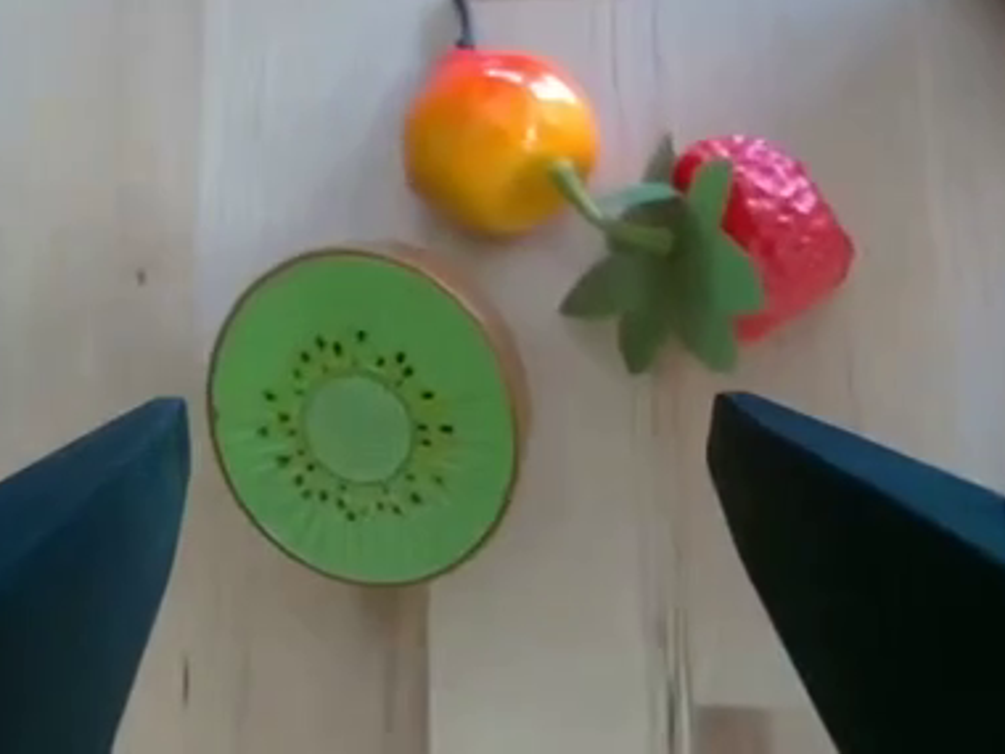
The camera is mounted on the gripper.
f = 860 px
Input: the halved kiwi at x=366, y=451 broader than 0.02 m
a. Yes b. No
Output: a
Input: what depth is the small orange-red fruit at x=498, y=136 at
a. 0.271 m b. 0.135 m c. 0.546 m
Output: b
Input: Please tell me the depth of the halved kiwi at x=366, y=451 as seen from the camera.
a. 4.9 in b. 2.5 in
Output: a
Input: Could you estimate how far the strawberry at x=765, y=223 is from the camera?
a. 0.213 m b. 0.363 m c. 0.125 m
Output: c
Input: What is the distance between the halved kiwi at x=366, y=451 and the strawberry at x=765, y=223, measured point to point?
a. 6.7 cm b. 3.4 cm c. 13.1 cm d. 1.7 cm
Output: a
